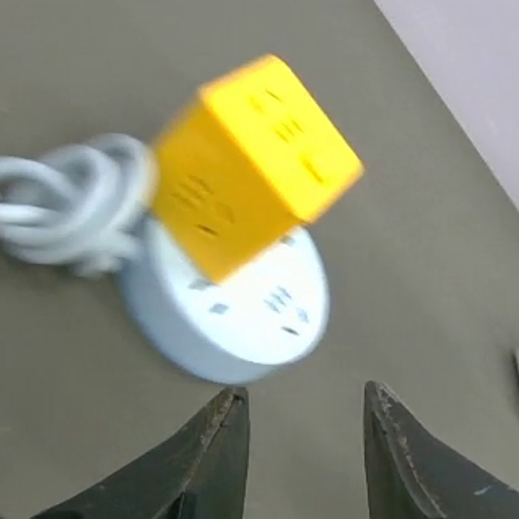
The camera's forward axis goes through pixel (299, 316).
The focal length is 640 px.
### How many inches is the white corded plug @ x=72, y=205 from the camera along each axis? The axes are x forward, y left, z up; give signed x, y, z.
9.4, 3.4, 1.6

